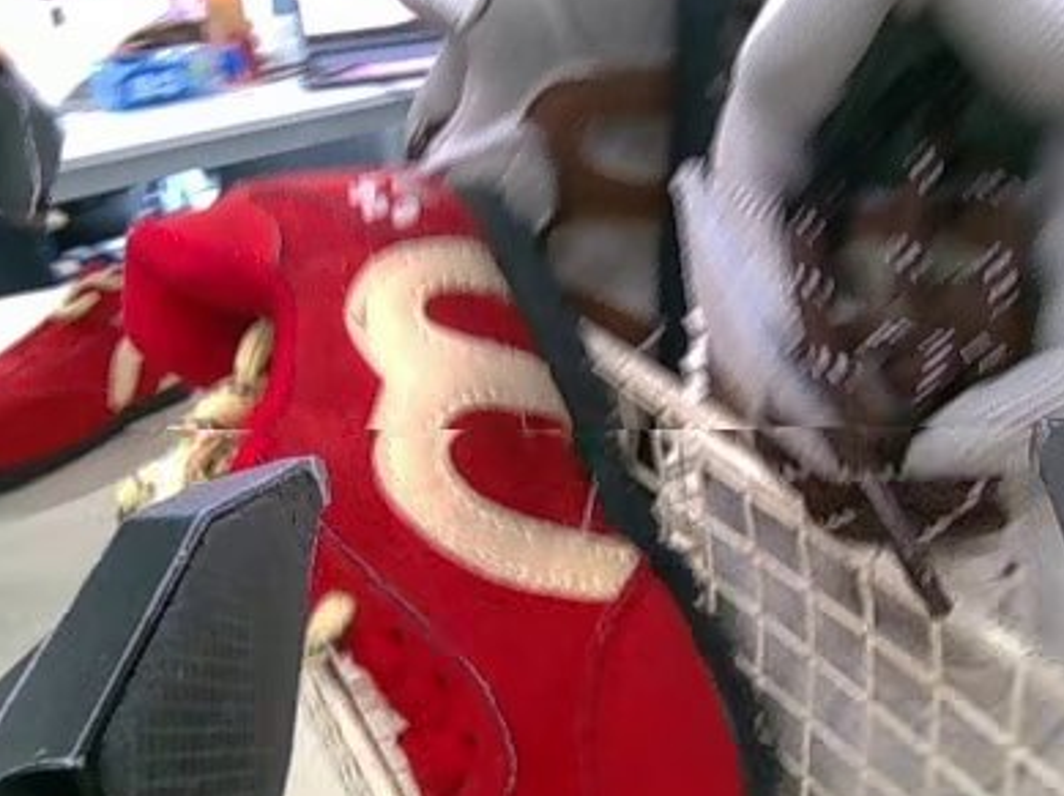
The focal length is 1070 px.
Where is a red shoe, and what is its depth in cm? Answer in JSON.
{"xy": [42, 403], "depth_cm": 47.7}
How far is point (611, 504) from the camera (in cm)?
17.7
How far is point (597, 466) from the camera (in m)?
0.178
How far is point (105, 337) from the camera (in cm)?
49.8
